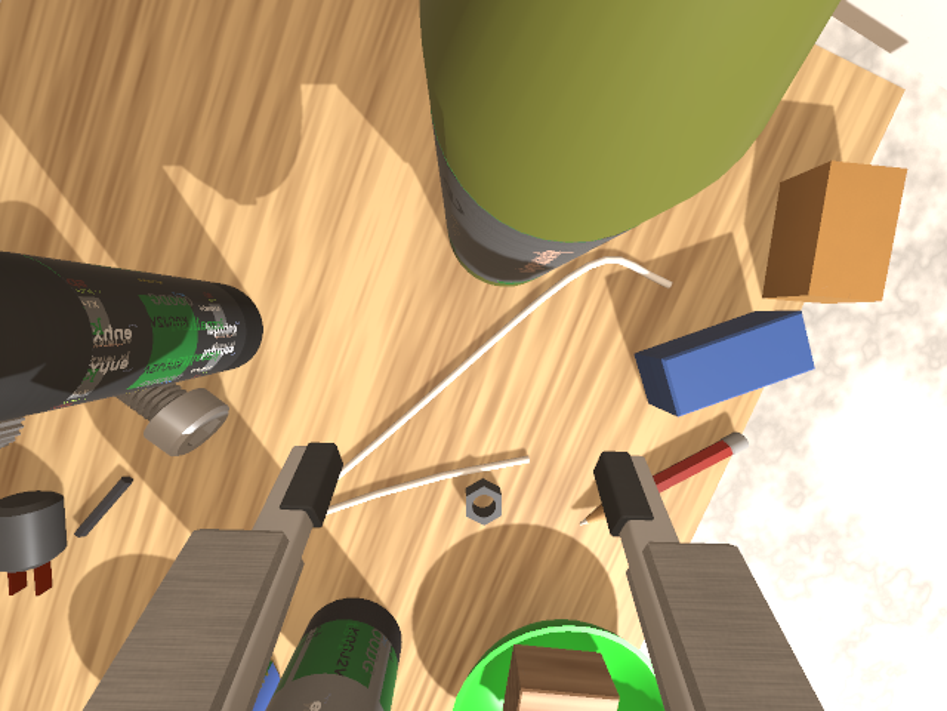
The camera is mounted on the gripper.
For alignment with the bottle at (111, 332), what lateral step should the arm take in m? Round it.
left by 0.11

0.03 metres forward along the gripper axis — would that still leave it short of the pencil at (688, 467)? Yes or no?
Yes

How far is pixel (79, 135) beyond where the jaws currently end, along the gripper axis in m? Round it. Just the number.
0.13

